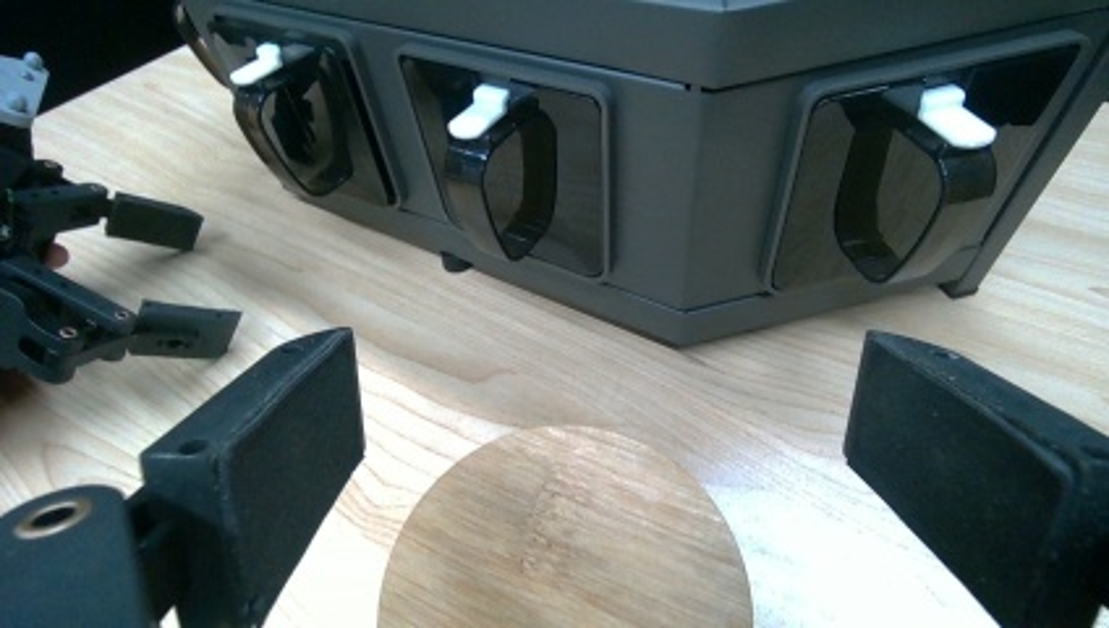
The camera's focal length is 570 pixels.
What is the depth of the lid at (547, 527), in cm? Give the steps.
Actual size ≈ 6.3 cm
Endpoints: (404, 527), (728, 527)
Apparent size = 728 - 404 = 324 px
Distance from the camera = focal length · actual size / apparent size = 570 · 6.3 / 324 = 11.1 cm
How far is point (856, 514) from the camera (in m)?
0.19
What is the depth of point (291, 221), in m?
0.33
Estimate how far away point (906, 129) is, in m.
0.17
